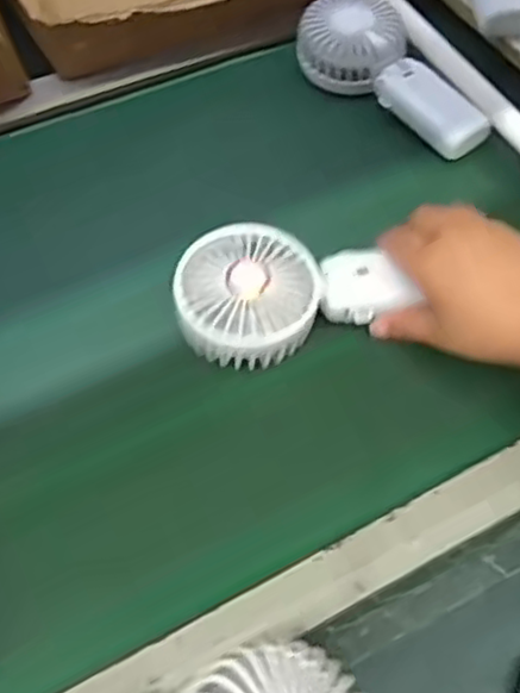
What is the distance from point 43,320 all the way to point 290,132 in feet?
0.737

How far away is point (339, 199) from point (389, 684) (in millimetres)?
325

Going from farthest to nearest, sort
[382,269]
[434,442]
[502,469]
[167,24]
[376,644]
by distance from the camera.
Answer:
[167,24] → [434,442] → [382,269] → [502,469] → [376,644]

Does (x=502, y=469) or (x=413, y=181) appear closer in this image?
(x=502, y=469)

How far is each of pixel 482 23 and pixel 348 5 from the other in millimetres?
111

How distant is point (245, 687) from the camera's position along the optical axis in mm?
339

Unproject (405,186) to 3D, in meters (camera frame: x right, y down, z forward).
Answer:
(0.110, -0.121, 0.572)

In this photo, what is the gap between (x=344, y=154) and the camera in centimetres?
57.8

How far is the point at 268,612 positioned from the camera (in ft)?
1.383

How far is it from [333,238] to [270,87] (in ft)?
0.426

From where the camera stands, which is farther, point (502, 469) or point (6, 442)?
point (6, 442)

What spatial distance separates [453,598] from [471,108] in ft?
1.172

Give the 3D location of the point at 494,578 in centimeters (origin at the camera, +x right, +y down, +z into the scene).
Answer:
(12.3, 11.9, 41.2)

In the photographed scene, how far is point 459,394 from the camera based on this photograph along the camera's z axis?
0.539 metres

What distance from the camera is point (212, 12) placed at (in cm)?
61.4

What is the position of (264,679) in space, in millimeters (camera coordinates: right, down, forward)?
(3, 137, 343)

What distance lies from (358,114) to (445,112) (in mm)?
69

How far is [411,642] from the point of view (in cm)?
40.1

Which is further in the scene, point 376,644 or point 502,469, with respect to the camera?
point 502,469

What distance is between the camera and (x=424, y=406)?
1.809ft

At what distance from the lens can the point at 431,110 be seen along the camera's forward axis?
1.909 feet

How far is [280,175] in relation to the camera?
576mm

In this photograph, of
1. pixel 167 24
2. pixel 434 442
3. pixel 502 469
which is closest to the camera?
pixel 502 469
